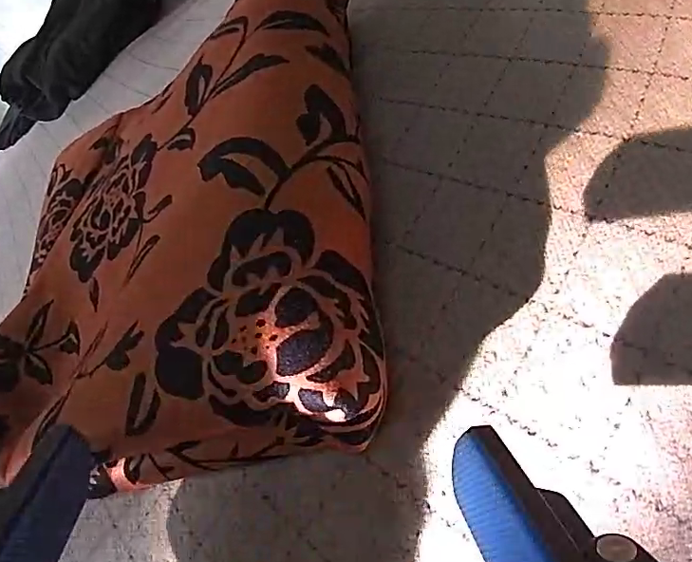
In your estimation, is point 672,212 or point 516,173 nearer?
point 672,212

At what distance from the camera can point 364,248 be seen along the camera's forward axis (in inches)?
7.32

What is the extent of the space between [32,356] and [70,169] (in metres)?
0.139

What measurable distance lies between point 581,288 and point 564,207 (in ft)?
0.106

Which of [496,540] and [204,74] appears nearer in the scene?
[496,540]

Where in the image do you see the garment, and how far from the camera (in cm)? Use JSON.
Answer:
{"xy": [218, 249], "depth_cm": 17.9}

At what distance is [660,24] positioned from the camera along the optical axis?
0.637ft

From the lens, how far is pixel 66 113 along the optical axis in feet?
2.172

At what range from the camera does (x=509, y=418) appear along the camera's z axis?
6.14 inches

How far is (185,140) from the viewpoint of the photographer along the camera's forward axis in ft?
0.755

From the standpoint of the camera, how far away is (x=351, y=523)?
0.553 ft

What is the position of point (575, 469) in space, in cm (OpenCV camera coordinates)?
(6.0, 4.8, 13.7)

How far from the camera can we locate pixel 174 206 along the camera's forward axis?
0.207 meters

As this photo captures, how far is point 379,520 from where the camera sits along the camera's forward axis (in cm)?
16.3

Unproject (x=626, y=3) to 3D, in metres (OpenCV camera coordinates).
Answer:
(0.125, -0.117, 0.211)

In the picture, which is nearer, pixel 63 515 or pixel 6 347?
pixel 63 515

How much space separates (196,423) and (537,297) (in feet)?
0.359

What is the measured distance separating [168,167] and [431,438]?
0.150m
